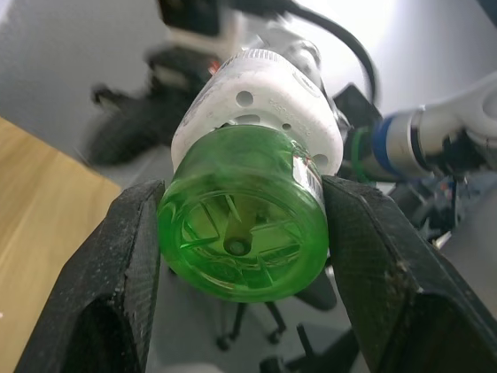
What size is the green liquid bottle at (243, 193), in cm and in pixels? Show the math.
True span ≈ 4.9 cm
Edge pixels: (243, 125), (243, 301)
Apparent span = 301 − 125 = 176 px
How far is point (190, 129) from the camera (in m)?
0.123
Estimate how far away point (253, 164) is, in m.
0.084
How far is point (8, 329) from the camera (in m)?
0.276
